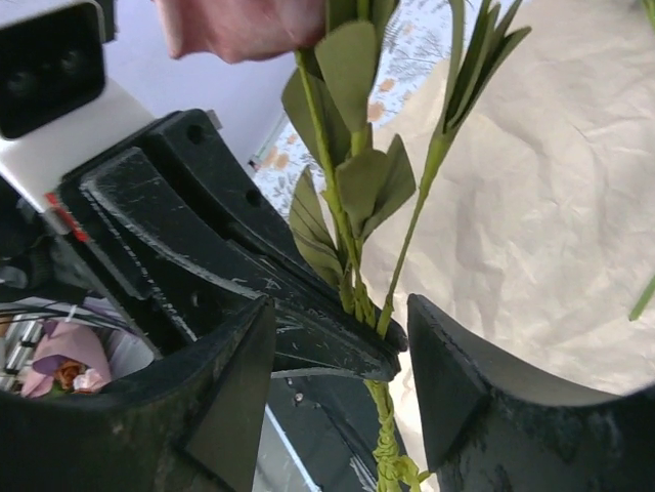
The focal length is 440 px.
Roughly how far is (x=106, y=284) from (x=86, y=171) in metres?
0.04

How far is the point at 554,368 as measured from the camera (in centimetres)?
34.1

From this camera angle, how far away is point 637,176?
13.44 inches

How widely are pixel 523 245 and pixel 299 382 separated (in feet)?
0.95

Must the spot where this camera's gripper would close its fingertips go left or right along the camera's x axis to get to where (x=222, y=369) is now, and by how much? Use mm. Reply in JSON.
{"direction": "left", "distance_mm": 25}

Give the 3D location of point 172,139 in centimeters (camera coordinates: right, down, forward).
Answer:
(-5.7, -3.9, 16.4)

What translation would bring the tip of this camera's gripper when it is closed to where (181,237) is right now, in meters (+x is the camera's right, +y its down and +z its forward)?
(-0.055, -0.023, 0.006)

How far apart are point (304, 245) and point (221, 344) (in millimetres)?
59

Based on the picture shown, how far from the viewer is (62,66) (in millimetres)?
149

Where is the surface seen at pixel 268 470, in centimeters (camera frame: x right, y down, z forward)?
(-6.7, 25.8, 50.6)

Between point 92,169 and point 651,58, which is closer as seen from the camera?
point 92,169

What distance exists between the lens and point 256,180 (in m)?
0.70

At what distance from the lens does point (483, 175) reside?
426 mm

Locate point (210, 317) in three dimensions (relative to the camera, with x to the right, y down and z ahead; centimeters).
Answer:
(-4.7, 2.9, 18.1)

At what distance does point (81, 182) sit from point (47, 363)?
2.597 ft

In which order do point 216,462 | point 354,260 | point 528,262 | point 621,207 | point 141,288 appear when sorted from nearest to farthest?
1. point 216,462
2. point 354,260
3. point 141,288
4. point 621,207
5. point 528,262

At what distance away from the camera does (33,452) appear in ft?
0.13

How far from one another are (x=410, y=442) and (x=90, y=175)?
34.6 cm

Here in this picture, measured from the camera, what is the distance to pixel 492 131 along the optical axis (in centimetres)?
43.5

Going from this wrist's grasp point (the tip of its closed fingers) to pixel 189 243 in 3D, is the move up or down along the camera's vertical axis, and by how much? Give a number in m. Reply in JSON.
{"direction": "up", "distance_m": 0.021}

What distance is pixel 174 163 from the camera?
166 millimetres

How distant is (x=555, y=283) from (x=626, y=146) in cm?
12.7

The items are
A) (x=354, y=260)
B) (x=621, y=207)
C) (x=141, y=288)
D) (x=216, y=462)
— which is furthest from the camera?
(x=621, y=207)

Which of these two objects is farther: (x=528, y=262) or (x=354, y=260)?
(x=528, y=262)

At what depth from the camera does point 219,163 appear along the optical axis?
0.17 m

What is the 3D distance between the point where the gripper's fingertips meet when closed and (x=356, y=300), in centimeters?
0.9
